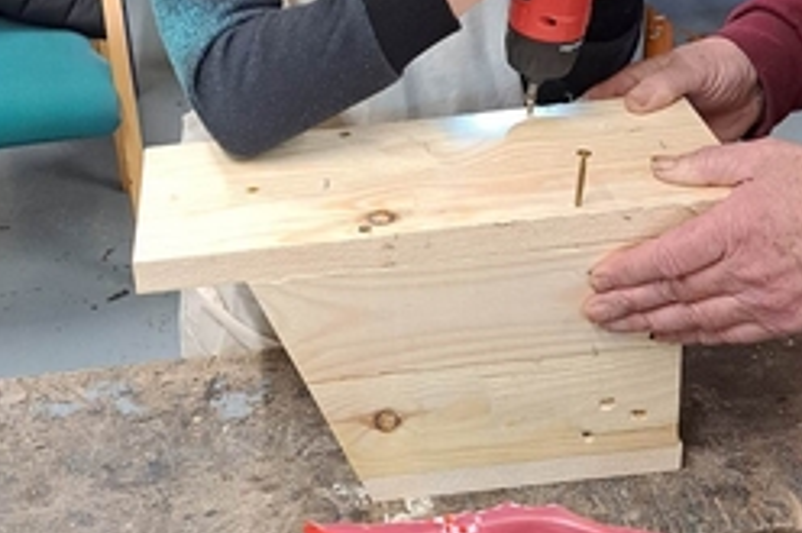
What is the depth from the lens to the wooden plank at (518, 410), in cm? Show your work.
Edges: (331, 432), (682, 391)
Physical size across the view ~ 28.4 cm
Size in the image = sqrt((682 - 331)**2 + (432 - 391)**2) = 353 px
Focal length ~ 1350 px
Depth = focal length * physical size / size in the image = 1350 * 28.4 / 353 = 108.6 cm
